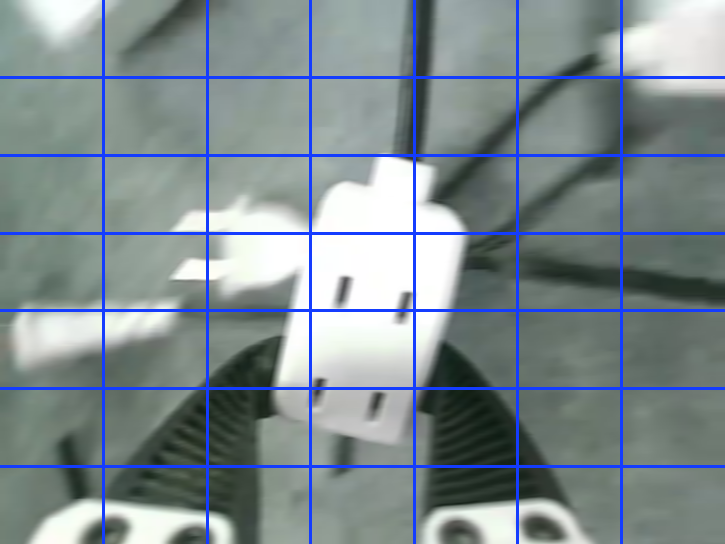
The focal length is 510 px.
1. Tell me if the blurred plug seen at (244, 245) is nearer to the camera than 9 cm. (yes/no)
no
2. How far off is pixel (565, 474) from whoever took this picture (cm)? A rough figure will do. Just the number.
14
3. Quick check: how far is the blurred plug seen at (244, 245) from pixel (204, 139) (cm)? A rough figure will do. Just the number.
4
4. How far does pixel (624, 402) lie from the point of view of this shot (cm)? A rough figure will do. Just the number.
14
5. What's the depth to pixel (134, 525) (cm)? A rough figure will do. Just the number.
7
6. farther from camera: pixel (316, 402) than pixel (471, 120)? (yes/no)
no
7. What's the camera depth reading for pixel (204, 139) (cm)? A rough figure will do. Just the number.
16
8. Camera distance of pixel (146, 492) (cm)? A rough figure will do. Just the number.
8
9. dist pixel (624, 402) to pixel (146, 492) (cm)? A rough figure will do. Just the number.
12
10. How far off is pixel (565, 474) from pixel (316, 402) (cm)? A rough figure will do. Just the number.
8
